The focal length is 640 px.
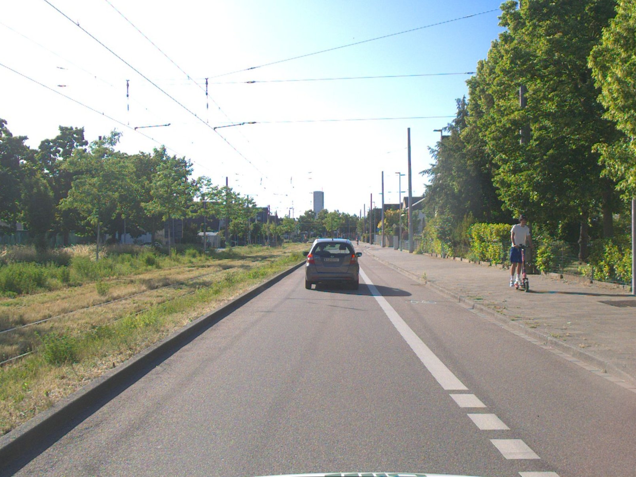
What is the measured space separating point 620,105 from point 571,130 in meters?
8.62

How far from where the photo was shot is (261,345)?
9086 millimetres

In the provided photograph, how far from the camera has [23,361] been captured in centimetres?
840

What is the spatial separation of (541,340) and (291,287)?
10499mm

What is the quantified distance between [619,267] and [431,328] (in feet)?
28.4

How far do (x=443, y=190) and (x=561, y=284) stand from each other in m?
25.9

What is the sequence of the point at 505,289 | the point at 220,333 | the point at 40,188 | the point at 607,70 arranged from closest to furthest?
the point at 220,333 < the point at 607,70 < the point at 505,289 < the point at 40,188

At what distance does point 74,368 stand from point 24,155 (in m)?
47.0

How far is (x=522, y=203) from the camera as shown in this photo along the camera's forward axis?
68.8ft

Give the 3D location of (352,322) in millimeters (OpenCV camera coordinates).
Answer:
(627, 1445, 11570)

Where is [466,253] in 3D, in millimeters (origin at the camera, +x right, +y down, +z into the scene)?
(8564, 801, 36712)

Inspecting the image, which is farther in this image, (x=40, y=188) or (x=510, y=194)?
(x=40, y=188)

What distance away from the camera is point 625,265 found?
53.4 ft

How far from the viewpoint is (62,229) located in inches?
2408

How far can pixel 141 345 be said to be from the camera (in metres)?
8.27

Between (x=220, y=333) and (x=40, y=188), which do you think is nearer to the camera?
(x=220, y=333)

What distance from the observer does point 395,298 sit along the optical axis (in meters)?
16.1

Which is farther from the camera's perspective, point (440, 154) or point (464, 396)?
point (440, 154)

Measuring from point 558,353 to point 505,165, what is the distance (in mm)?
13331

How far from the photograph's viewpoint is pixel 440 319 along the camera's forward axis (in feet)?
39.5

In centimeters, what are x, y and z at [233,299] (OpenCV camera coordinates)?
(-186, 129, 1433)

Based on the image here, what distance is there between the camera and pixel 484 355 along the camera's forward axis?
27.5 ft

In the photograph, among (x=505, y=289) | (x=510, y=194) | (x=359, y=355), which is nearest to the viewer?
(x=359, y=355)
